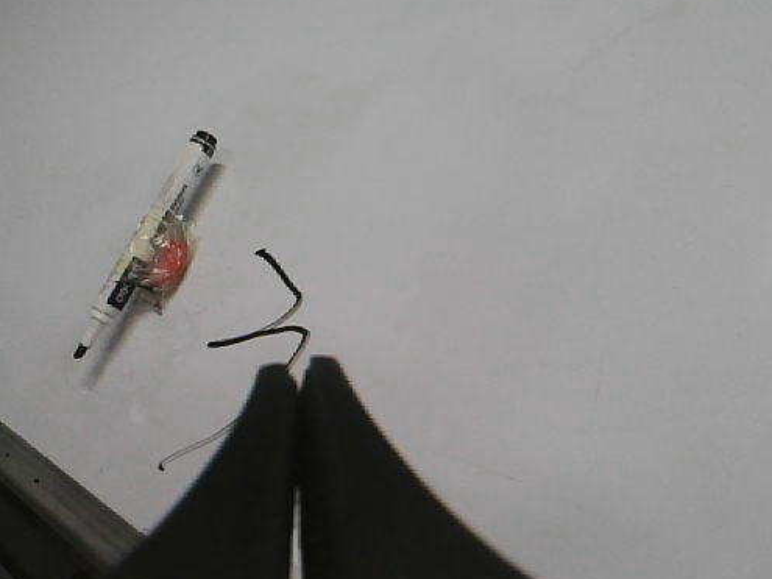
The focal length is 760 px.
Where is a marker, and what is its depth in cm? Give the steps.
Location: (133, 264)
Edge pixels: (77, 357), (210, 135)
Size in the image = √((210 − 77)² + (357 − 135)²) = 259 px
True size ≈ 14.2 cm
Distance from the camera = focal length × true size ÷ size in the image = 760 × 14.2 ÷ 259 = 41.7 cm
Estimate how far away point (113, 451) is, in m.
0.376
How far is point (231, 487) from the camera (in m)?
0.079
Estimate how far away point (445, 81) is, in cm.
38.0
